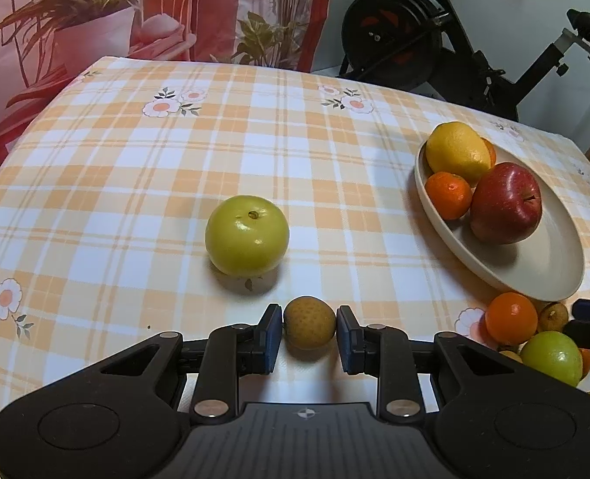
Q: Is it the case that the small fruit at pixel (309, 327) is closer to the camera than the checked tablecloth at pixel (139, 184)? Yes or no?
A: Yes.
